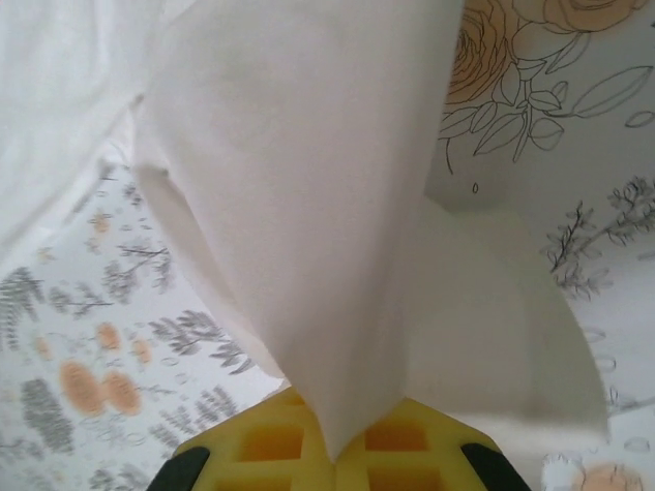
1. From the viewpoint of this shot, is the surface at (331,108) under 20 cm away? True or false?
True
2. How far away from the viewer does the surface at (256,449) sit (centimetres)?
It's about 7.0 cm away.
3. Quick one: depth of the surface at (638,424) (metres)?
Roughly 0.131 m.
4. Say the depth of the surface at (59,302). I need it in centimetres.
25.2 cm from the camera.
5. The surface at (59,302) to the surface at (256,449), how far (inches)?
About 9.4 in apart.
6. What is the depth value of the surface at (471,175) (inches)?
Roughly 5.3 in from the viewpoint.
